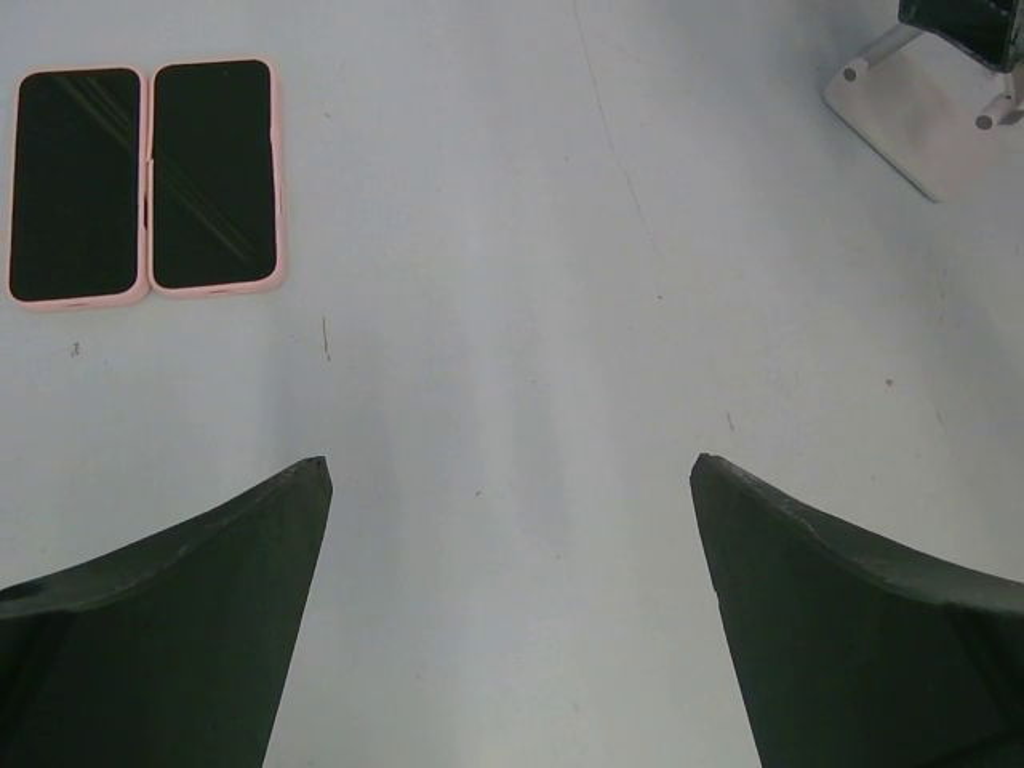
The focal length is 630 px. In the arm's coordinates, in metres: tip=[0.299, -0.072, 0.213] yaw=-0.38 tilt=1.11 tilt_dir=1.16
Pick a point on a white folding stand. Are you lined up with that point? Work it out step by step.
White folding stand: at (933, 140)
Spot straight below the gripper: (495, 505)
Offset right in the image: about 0.295 m
Offset up in the image: about 0.238 m
Image right, in the arm's axes = (cos(yaw), sin(yaw)) = (cos(-0.38), sin(-0.38)) = (0.929, -0.371)
Image up, in the arm's axes = (-sin(yaw), cos(yaw)) = (0.371, 0.929)
Move = offset right * image right + offset up * image up = 0.295 * (0.929, -0.371) + 0.238 * (0.371, 0.929) = (0.362, 0.112) m
Target = tip + move = (0.299, -0.072) + (0.362, 0.112) = (0.661, 0.040) m
Distance to move = sqrt(0.362^2 + 0.112^2) = 0.379 m
Lined up (within 0.02 m)? 0.379 >= 0.02, so no
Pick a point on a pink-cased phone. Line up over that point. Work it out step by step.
Pink-cased phone: at (116, 300)
Spot straight below the gripper: (495, 505)
Offset right in the image: about -0.215 m
Offset up in the image: about 0.114 m
Image right, in the arm's axes = (cos(yaw), sin(yaw)) = (cos(-0.38), sin(-0.38)) = (0.929, -0.371)
Image up, in the arm's axes = (-sin(yaw), cos(yaw)) = (0.371, 0.929)
Move = offset right * image right + offset up * image up = -0.215 * (0.929, -0.371) + 0.114 * (0.371, 0.929) = (-0.157, 0.186) m
Target = tip + move = (0.299, -0.072) + (-0.157, 0.186) = (0.142, 0.114) m
Distance to move = sqrt((-0.157)^2 + 0.186^2) = 0.243 m
Lined up already (within 0.02 m)? 0.243 >= 0.02, so no
